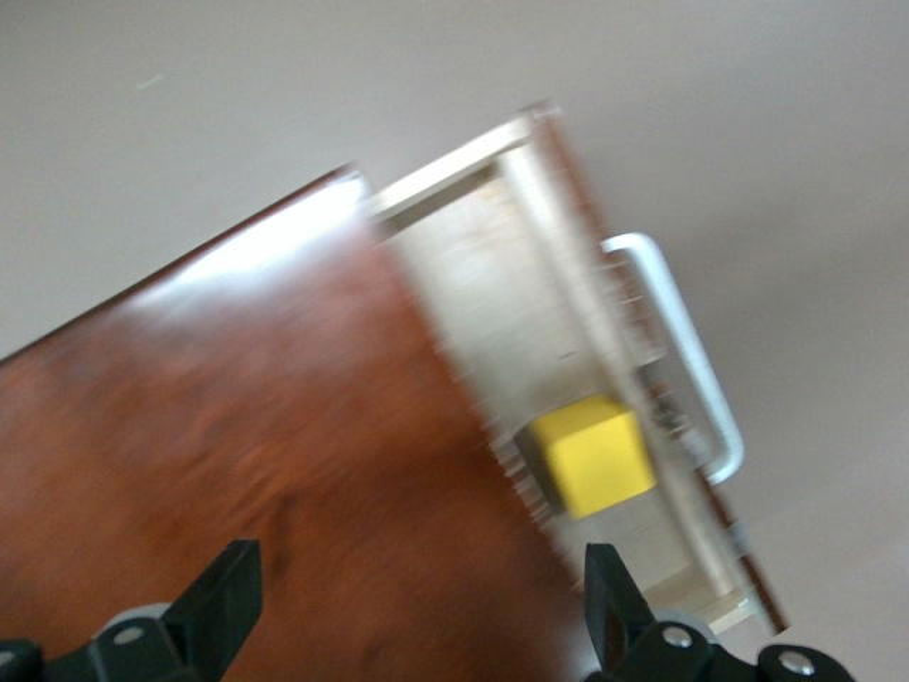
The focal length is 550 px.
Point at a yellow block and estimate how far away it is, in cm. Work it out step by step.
Position in the image: (591, 446)
Edges: (575, 404), (615, 503)
Span in the image = √((615 - 575)² + (503 - 404)²) = 107 px
Actual span ≈ 6.3 cm
Depth = focal length · actual span / span in the image = 550 · 6.3 / 107 = 32.4 cm
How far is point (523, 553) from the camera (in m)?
0.272
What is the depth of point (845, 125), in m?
0.456
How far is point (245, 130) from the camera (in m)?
0.421
